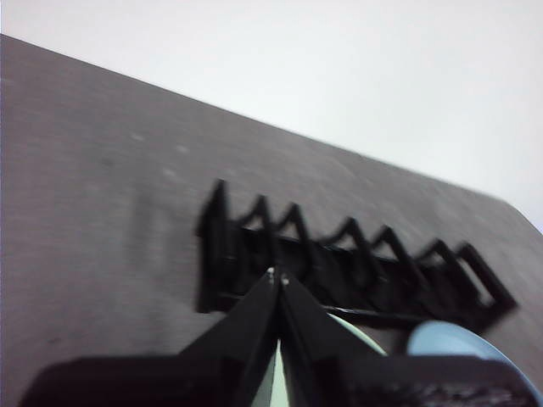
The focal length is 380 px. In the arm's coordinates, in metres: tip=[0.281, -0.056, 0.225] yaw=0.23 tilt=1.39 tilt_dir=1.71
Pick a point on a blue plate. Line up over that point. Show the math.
Blue plate: at (434, 337)
Where the gripper would land: below the picture
Gap right in the picture ≈ 0.293 m
Gap up in the picture ≈ 0.212 m
Picture right, in the arm's axes = (cos(yaw), sin(yaw)) = (cos(0.23), sin(0.23)) = (0.974, 0.228)
Picture up, in the arm's axes = (-sin(yaw), cos(yaw)) = (-0.228, 0.974)
Move = gap right · picture right + gap up · picture up = 0.293 · (0.974, 0.228) + 0.212 · (-0.228, 0.974) = (0.237, 0.273) m
New position = tip + move = (0.281, -0.056) + (0.237, 0.273) = (0.518, 0.217) m
Distance to move = √(0.237² + 0.273²) = 0.362 m
Already lined up (within 0.02 m)? 0.362 ≥ 0.02, so no
